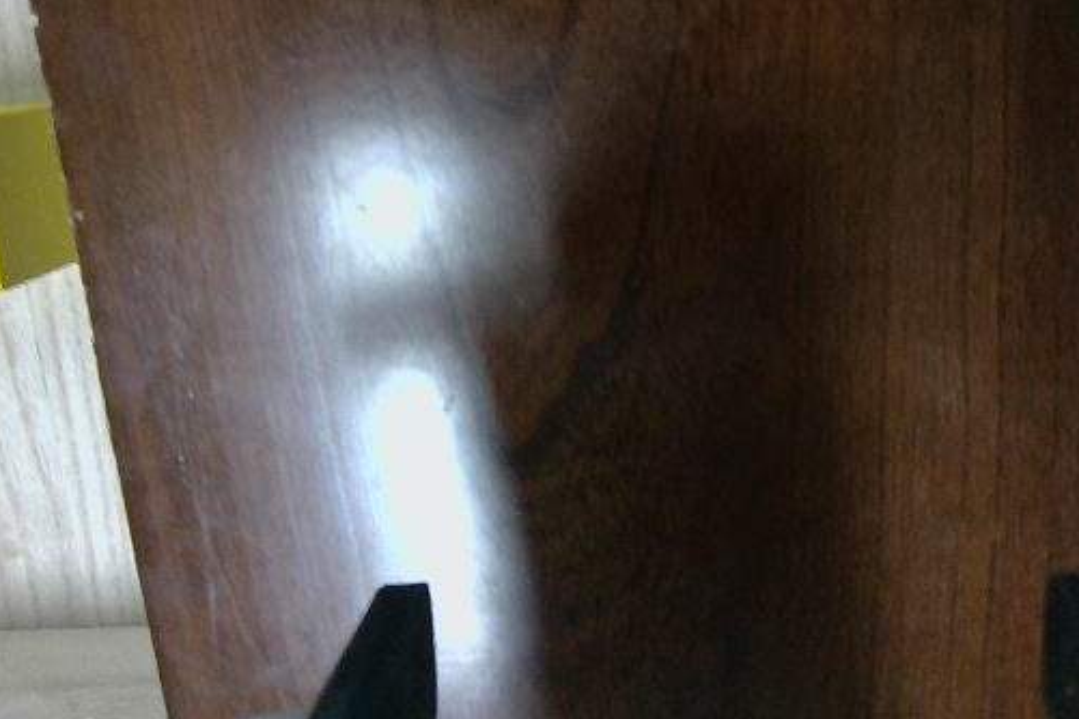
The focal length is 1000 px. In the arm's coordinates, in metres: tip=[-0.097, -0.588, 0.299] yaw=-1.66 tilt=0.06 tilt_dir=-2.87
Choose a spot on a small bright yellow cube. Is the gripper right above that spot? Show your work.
Small bright yellow cube: at (13, 205)
Where the gripper would land: (699, 413)
Offset right in the image ≈ -0.191 m
Offset up in the image ≈ 0.051 m
Image right, in the arm's axes = (cos(yaw), sin(yaw)) = (cos(-1.66), sin(-1.66)) = (-0.089, -0.996)
Image up, in the arm's axes = (-sin(yaw), cos(yaw)) = (0.996, -0.089)
Move = offset right * image right + offset up * image up = -0.191 * (-0.089, -0.996) + 0.051 * (0.996, -0.089) = (0.068, 0.186) m
Target = tip + move = (-0.097, -0.588) + (0.068, 0.186) = (-0.029, -0.402) m
Length of the move = sqrt(0.068^2 + 0.186^2) = 0.198 m
Lined up (within 0.02 m)? 0.198 >= 0.02, so no
